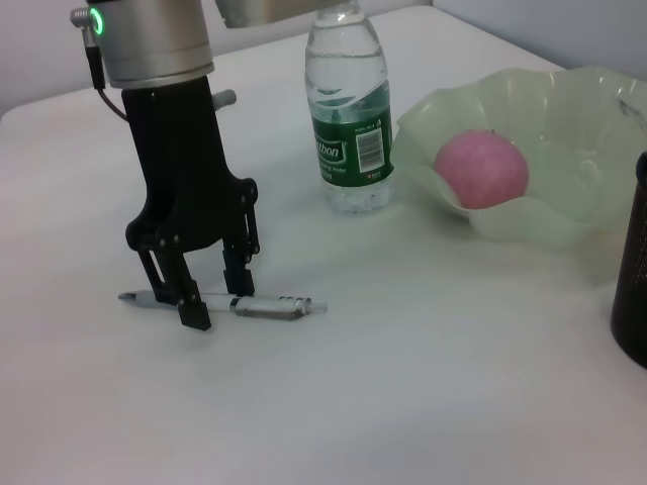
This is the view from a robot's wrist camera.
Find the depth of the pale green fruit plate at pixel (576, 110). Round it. 0.50 m
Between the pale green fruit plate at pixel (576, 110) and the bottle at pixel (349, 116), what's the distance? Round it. 0.20 m
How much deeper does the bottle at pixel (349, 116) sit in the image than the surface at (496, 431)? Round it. 0.12 m
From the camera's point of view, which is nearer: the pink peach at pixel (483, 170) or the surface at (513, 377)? The surface at (513, 377)
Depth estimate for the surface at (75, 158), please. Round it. 0.63 m
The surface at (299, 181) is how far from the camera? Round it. 0.54 m
